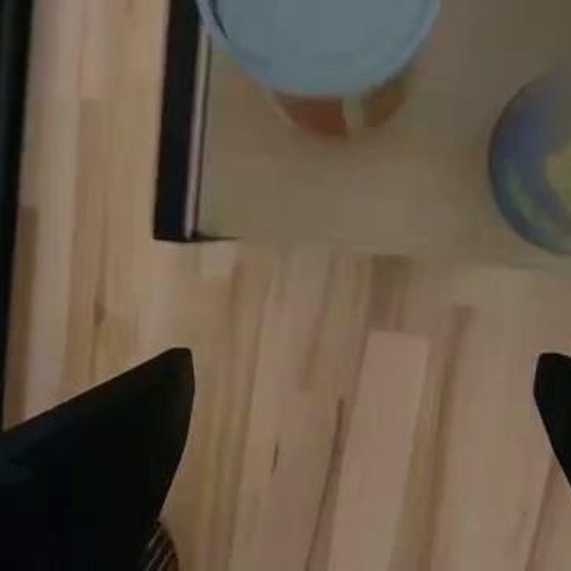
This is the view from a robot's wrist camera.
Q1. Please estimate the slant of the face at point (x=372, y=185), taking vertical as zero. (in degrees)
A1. 90

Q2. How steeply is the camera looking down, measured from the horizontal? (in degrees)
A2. 79

